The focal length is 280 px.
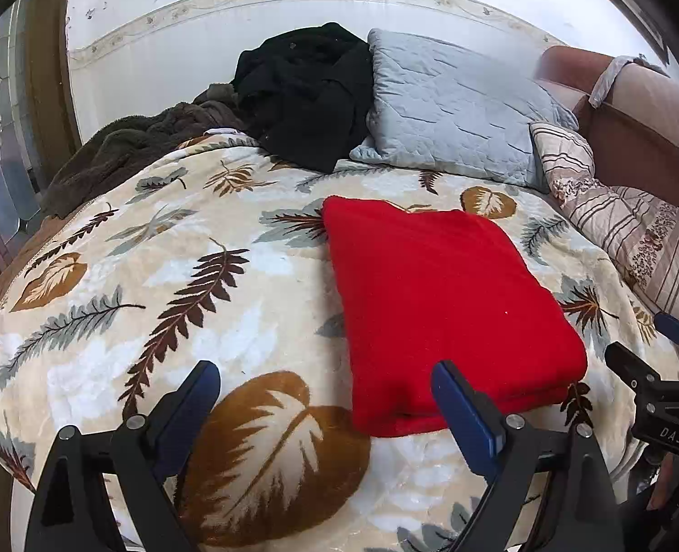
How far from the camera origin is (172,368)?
183 mm

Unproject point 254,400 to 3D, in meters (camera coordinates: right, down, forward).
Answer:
(-0.058, 0.086, 0.174)

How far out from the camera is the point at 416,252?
22.7 centimetres

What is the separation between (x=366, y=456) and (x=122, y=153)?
75.9cm

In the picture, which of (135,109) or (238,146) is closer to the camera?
(238,146)

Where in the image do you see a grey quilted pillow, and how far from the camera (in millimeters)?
(447, 119), 502 millimeters

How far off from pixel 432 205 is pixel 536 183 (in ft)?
1.251

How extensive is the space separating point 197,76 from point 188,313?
0.899 meters

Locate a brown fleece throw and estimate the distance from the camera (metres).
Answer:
[134, 156], 0.503 metres

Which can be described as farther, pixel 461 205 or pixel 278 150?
pixel 278 150

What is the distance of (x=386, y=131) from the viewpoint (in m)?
0.510

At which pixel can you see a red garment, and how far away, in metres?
(443,306), 0.179 metres

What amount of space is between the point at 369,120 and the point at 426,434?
591 mm

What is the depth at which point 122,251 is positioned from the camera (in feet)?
0.984

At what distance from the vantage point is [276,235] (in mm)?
339

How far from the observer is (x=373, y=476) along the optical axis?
5.54 inches

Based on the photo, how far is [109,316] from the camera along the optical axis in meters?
0.210

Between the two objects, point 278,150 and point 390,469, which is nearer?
point 390,469

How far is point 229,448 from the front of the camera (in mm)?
146

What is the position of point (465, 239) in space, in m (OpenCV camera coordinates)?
(0.132, -0.039, 0.270)

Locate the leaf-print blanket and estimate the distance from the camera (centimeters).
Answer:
[166,297], 23.7 centimeters
